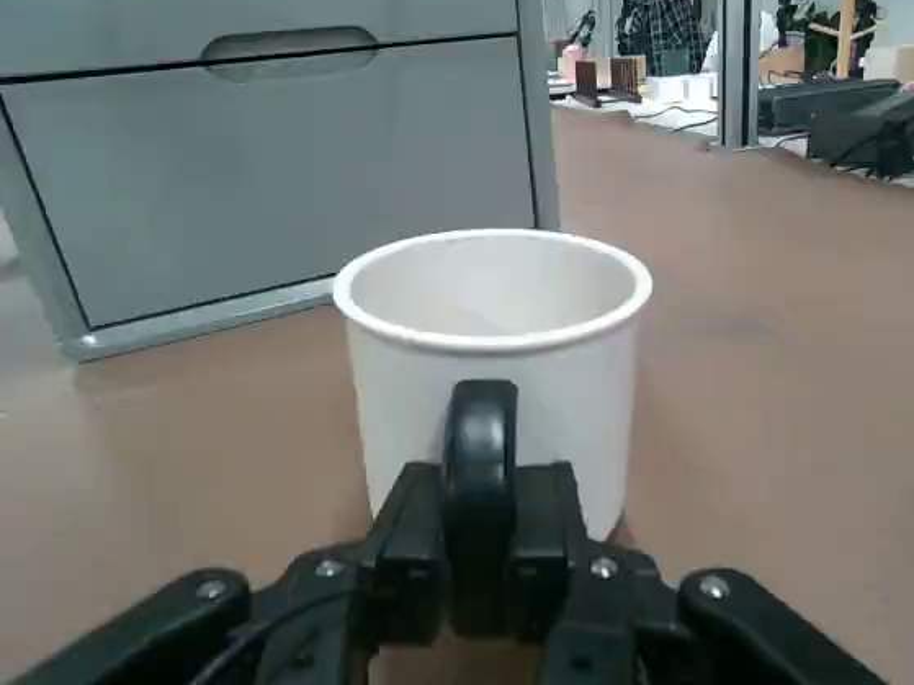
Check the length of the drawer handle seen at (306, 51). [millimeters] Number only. 104
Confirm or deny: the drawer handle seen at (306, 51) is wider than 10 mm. Yep.
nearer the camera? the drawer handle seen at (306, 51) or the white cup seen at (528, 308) white cup
